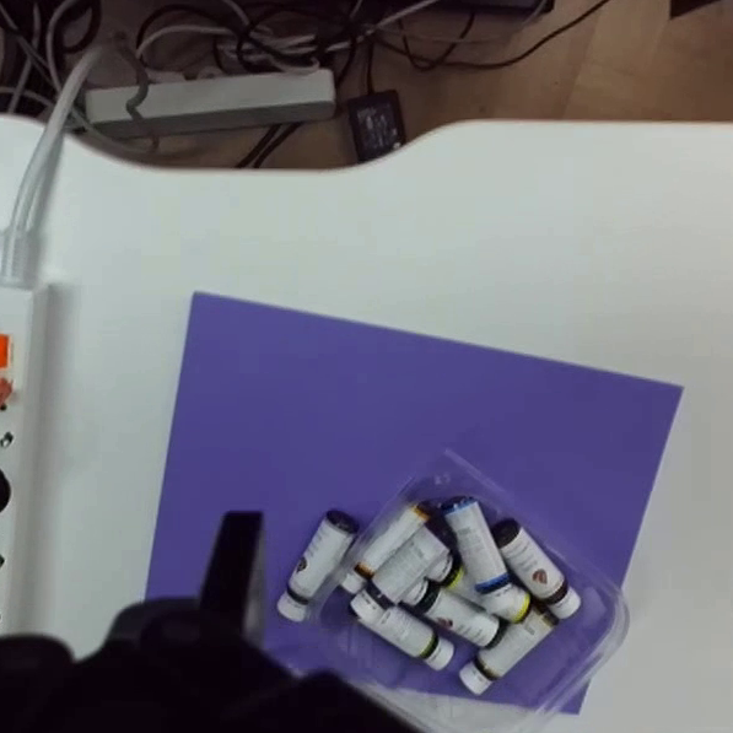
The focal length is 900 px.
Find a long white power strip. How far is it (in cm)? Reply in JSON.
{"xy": [247, 100], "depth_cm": 113.7}
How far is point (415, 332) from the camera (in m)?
0.57
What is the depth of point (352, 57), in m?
1.19
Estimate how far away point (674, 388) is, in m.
0.59
